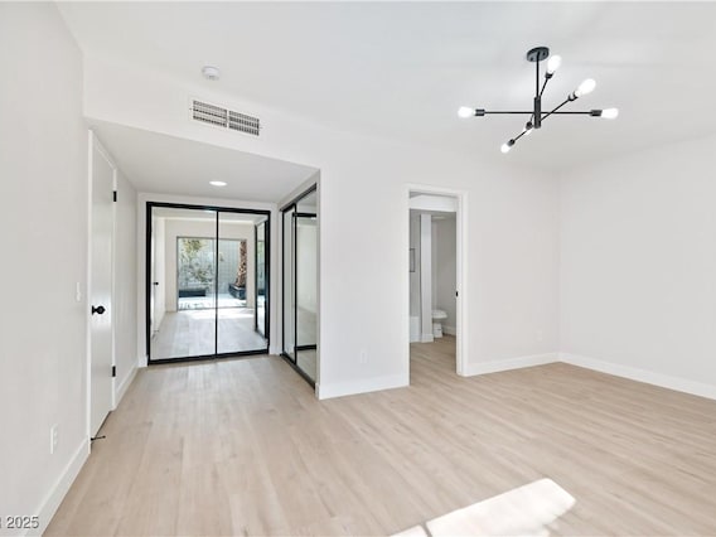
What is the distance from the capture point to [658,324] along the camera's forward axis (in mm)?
3863

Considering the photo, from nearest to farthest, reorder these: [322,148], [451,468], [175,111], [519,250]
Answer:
1. [451,468]
2. [175,111]
3. [322,148]
4. [519,250]

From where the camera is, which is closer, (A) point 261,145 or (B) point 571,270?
(A) point 261,145

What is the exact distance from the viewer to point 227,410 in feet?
10.6

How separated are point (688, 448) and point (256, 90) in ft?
13.8

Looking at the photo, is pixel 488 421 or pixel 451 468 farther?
pixel 488 421

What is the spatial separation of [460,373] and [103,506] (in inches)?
140

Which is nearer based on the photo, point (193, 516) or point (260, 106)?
point (193, 516)

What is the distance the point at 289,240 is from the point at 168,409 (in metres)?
2.57

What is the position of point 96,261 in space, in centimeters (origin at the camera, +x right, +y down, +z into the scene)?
(-196, -5, 269)

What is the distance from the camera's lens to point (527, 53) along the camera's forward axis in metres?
2.21

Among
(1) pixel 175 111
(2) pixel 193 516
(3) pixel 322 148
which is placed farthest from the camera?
(3) pixel 322 148

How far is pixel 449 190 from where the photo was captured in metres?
4.21

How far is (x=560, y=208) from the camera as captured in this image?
4.94m

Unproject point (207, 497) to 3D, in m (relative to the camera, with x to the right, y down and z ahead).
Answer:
(-0.84, 1.29, 1.99)

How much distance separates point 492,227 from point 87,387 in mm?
4343

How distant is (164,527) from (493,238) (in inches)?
165

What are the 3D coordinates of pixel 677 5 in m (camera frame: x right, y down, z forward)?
(1.71, -1.41, 1.80)

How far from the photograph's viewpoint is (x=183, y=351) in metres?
5.08

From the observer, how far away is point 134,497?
2001 mm

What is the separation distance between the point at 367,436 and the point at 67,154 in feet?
8.95

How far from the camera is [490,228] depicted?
4.45 metres

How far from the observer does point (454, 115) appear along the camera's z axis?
3.18 metres
